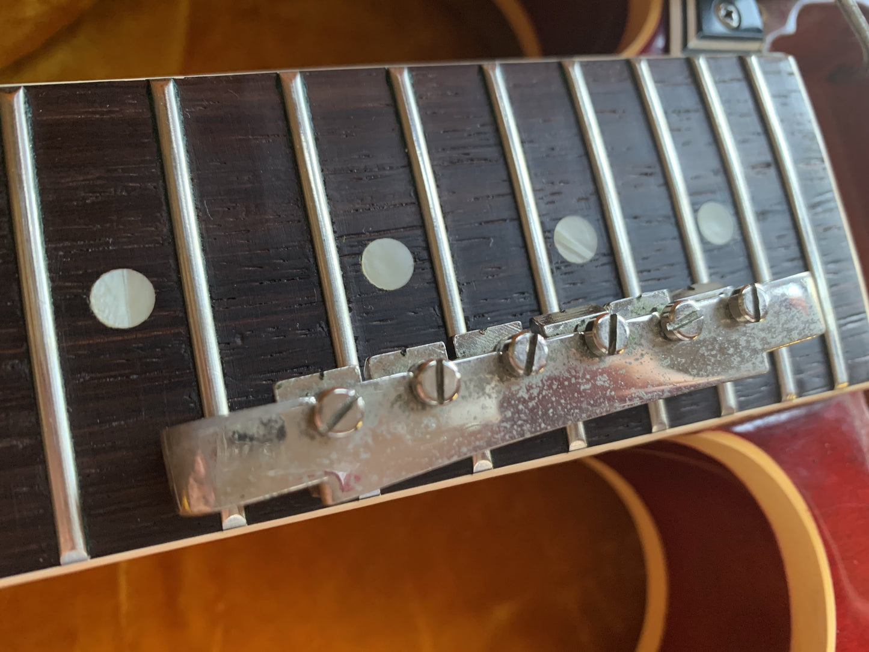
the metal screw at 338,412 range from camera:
8 centimeters.
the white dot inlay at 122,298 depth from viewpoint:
9 centimeters.
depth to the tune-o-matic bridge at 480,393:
9 centimeters.
